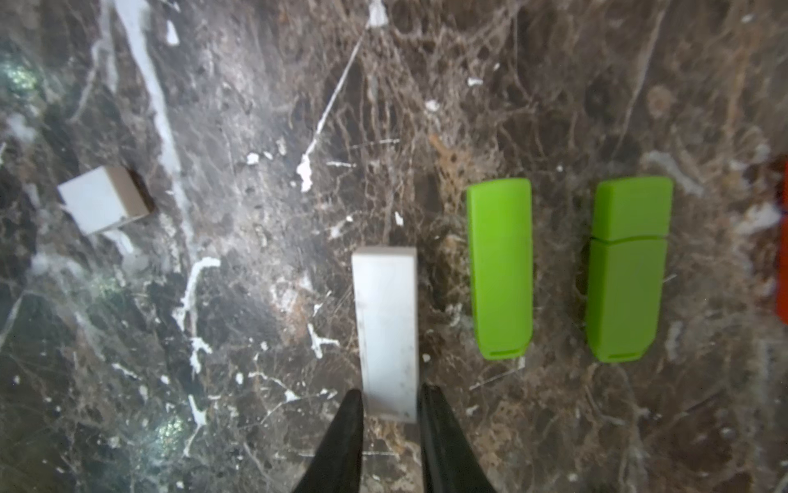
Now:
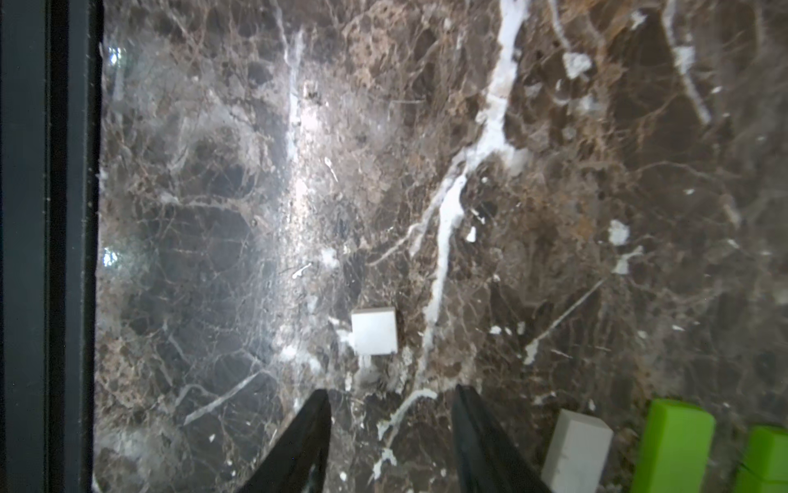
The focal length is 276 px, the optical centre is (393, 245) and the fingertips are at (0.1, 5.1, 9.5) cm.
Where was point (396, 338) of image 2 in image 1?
[125, 201]
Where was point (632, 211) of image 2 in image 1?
out of view
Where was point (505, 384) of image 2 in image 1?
[290, 224]
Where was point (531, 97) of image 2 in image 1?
out of view
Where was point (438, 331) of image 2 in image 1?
[187, 182]
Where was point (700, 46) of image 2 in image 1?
out of view
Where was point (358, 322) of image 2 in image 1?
[70, 194]
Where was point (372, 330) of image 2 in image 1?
[91, 200]
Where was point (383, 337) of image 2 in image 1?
[104, 203]
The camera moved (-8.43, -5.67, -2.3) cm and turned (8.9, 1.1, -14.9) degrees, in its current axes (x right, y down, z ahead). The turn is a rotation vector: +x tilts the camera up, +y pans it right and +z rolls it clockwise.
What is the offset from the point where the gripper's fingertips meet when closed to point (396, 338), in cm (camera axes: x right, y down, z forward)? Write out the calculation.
Same point in image 1: (125, 201)
Lens distortion: small
Without the rotation = (125, 201) rotated by (-8.9, -1.1, 14.9) degrees = (138, 176)
Parallax in x = 138 - 396 = -258 px
Pixels from centre = 138 - 393 = -255 px
Depth = (focal length * move right - pixels from centre * move ahead) / parallax = (276 * (-8.43) - (-255) * (-2.3)) / (-258) = (-2326.68 - 586.5) / (-258) = -2913.18 / (-258) = 11.3 cm
Right of the camera ~ 0.1 cm
Down from the camera ~ 3.6 cm
Offset = (right, down, depth) - fingertips = (0.1, 3.6, 11.3) - (0.1, 5.1, 9.5) = (0.0, -1.5, 1.8) cm
Is that point where the fingertips would close? no
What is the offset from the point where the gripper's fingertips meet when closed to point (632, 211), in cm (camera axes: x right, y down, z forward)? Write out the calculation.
Same point in image 1: out of view, so can't triangulate
Depth ~ 10.9 cm
Right of the camera ~ 9.5 cm
Down from the camera ~ -1.2 cm
Offset = (right, down, depth) - fingertips = (9.5, -1.2, 10.9) - (0.1, 5.1, 9.5) = (9.4, -6.3, 1.4) cm
Is that point where the fingertips would close? no
